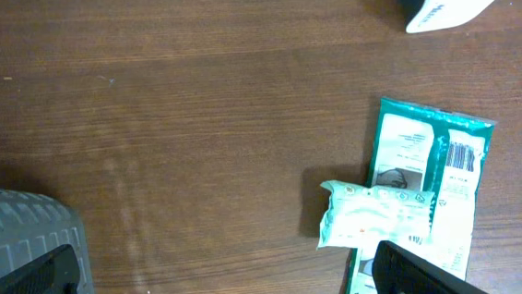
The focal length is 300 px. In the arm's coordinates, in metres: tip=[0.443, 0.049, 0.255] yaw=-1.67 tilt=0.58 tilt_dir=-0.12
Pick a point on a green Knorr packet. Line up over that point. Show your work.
Green Knorr packet: pixel (433, 140)
Where the gripper would land: (223, 210)
Error right in the image ~ 0.250 m
Error up in the image ~ 0.082 m
Image right, in the arm's axes = (cos(yaw), sin(yaw)) = (cos(-1.67), sin(-1.67)) = (-0.099, -0.995)
Image up, in the arm's axes = (-sin(yaw), cos(yaw)) = (0.995, -0.099)
Move = error right * image right + error up * image up = 0.250 * (-0.099, -0.995) + 0.082 * (0.995, -0.099) = (0.057, -0.257) m
New position = tip + move = (0.443, 0.049) + (0.057, -0.257) = (0.500, -0.208) m
Length of the move = sqrt(0.057**2 + (-0.257)**2) = 0.263 m
Already lined up (within 0.02 m)? 0.263 >= 0.02, so no
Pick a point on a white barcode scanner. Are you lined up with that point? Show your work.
White barcode scanner: pixel (439, 6)
Where the gripper would land: (223, 210)
Error right in the image ~ 0.244 m
Error up in the image ~ 0.231 m
Image right, in the arm's axes = (cos(yaw), sin(yaw)) = (cos(-1.67), sin(-1.67)) = (-0.099, -0.995)
Image up, in the arm's axes = (-sin(yaw), cos(yaw)) = (0.995, -0.099)
Move = error right * image right + error up * image up = 0.244 * (-0.099, -0.995) + 0.231 * (0.995, -0.099) = (0.206, -0.266) m
New position = tip + move = (0.443, 0.049) + (0.206, -0.266) = (0.649, -0.217) m
Length of the move = sqrt(0.206**2 + (-0.266)**2) = 0.336 m
Lined up (within 0.02 m)? 0.336 >= 0.02, so no
